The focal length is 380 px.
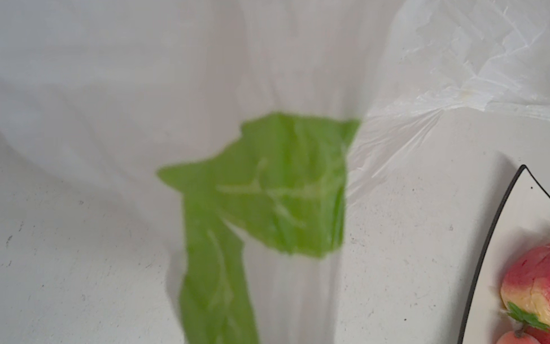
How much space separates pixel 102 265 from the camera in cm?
24.8

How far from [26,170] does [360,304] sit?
26.9cm

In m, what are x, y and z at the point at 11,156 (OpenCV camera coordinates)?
(-0.166, -0.008, 0.235)

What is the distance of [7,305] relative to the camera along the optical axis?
225 mm

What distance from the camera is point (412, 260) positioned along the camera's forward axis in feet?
1.16

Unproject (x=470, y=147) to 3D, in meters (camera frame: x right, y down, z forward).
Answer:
(0.208, -0.025, 0.408)

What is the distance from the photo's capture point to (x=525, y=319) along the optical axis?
356 mm

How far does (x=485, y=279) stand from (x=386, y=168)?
0.15 meters

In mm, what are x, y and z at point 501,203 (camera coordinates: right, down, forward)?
(241, 31, 407)

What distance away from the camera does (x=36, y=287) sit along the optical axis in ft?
0.76

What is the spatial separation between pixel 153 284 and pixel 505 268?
13.65 inches

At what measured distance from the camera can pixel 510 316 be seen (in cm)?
38.2

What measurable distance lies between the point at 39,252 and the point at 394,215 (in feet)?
0.93

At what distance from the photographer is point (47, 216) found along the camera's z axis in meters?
0.24

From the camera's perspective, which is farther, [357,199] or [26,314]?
[357,199]

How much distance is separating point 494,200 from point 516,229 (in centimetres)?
3.7

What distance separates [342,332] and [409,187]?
14.1 cm

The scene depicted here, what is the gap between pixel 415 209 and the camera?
0.36 meters

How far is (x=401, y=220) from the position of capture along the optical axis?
1.166 feet
